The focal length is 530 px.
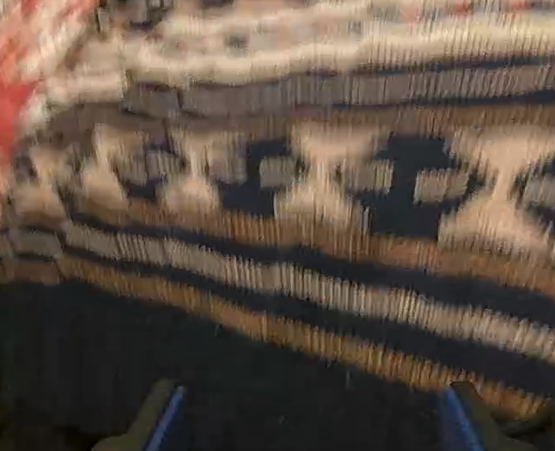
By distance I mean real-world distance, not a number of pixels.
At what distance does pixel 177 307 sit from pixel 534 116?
166mm

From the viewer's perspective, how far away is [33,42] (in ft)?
1.894

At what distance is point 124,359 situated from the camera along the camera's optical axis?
0.754 ft

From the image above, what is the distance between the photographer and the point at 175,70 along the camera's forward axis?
12.42 inches

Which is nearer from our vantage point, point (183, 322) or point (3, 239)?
point (183, 322)

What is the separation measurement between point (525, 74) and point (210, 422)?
0.604 feet

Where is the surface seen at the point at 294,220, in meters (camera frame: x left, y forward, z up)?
(-0.007, 0.212, 0.002)

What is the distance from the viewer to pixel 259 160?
0.789ft

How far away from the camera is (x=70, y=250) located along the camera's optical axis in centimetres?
28.2

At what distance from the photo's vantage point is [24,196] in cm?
32.8

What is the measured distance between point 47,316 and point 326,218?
170 millimetres

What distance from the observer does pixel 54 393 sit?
248 millimetres

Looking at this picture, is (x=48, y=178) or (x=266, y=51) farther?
(x=48, y=178)

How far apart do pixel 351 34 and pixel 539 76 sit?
0.339ft

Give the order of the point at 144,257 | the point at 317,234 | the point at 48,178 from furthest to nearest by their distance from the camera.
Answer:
the point at 48,178
the point at 144,257
the point at 317,234

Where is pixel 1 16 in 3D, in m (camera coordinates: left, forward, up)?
(0.502, 0.809, 0.381)

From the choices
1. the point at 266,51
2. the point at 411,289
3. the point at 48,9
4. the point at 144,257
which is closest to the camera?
the point at 411,289

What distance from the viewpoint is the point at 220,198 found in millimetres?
240

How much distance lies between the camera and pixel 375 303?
177 mm

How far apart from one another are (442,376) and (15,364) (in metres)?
0.241

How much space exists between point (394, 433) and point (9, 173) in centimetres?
33.7

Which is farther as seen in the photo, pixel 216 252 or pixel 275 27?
pixel 275 27

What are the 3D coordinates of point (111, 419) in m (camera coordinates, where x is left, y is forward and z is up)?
(0.076, 0.219, -0.086)
